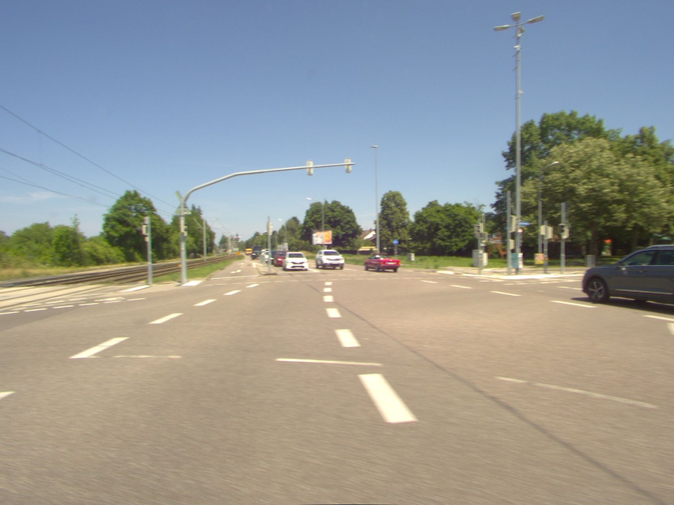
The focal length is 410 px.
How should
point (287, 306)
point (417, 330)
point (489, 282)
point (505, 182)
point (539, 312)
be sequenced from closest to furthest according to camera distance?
point (417, 330) < point (539, 312) < point (287, 306) < point (489, 282) < point (505, 182)

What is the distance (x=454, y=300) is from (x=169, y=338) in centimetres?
821

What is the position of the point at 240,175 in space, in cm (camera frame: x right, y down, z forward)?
(-529, -407, 2286)

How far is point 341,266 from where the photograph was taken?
112ft

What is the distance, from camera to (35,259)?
41.9m

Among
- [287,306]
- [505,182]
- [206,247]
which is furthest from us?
[206,247]

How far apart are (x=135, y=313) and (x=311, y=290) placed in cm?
668

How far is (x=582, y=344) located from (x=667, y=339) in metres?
1.68

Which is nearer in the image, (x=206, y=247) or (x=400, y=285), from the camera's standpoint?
(x=400, y=285)

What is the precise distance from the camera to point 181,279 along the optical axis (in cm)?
2479

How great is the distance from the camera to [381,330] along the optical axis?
779cm

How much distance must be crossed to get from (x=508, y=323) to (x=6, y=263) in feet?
132

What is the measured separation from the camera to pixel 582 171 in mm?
37172

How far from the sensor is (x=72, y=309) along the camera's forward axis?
39.8ft

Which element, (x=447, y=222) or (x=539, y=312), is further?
(x=447, y=222)

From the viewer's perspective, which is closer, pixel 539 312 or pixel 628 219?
pixel 539 312

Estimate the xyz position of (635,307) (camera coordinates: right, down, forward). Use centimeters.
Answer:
(817, 145, 1107)

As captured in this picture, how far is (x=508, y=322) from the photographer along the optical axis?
860cm

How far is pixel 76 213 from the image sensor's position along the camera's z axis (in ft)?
151

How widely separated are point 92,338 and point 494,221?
6554cm

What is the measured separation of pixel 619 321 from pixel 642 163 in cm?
3494

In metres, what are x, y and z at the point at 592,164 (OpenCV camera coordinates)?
(25.11, -8.32, 40.10)

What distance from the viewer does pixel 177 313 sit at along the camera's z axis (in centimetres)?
1038
